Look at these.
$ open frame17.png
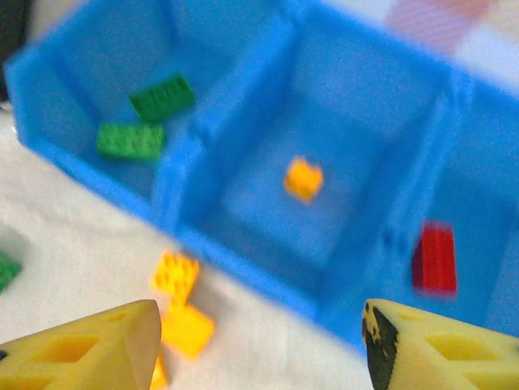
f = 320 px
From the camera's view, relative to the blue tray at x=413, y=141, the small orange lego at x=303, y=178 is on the left.
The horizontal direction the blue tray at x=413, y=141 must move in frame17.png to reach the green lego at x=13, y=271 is left.
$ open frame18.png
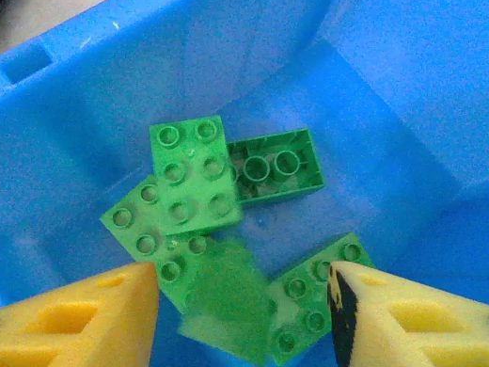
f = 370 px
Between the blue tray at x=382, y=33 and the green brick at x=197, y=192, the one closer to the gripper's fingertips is the green brick.
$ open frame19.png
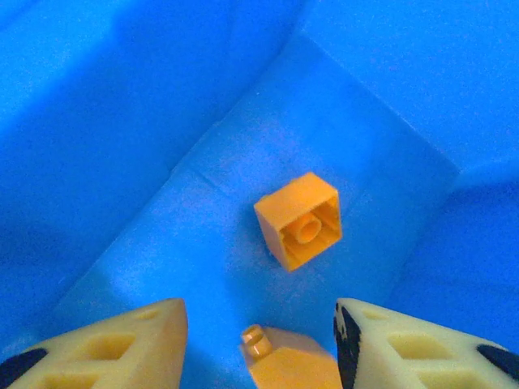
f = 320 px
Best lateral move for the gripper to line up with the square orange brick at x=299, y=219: right.
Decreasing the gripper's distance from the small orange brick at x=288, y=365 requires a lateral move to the right.
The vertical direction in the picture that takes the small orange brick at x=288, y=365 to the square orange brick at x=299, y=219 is up.
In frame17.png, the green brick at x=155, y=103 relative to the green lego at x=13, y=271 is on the right.
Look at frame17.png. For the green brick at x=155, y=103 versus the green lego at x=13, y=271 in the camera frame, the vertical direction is up.
